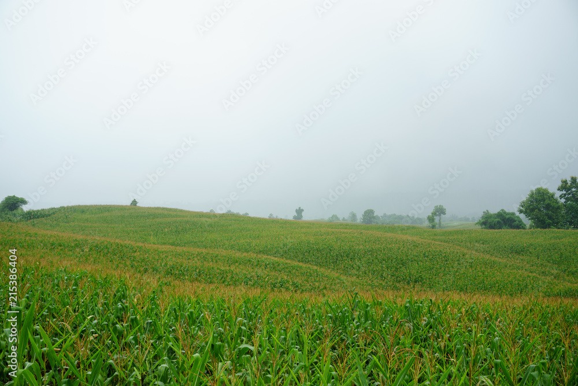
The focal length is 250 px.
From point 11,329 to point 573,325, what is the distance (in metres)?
8.82

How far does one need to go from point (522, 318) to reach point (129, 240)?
2961 centimetres

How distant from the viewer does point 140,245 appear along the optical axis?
1948cm

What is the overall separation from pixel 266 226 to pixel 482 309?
112 ft

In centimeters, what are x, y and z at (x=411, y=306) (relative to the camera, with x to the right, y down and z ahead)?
(238, 221, 478)

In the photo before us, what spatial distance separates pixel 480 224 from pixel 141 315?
71.0m

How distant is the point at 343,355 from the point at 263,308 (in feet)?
5.94

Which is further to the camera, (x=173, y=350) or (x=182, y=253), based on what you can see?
(x=182, y=253)

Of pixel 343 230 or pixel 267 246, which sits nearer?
pixel 267 246

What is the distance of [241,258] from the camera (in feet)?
60.3

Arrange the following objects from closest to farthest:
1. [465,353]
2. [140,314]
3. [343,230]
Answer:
[465,353], [140,314], [343,230]

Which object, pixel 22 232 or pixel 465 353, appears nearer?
pixel 465 353

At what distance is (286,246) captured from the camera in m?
24.6

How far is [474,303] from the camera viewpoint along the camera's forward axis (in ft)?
18.4

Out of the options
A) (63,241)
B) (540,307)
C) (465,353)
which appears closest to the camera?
(465,353)

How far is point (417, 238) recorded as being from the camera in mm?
31625

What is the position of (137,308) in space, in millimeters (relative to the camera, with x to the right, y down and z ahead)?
(-2528, 1924, 4102)

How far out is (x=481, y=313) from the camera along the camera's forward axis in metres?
4.87

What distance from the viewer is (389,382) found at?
7.63ft

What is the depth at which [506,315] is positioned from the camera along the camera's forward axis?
4.55 meters

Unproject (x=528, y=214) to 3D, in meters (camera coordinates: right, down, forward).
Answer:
(48.31, 4.44, 49.56)

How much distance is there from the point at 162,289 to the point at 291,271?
451 inches

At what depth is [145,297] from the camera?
5.11m
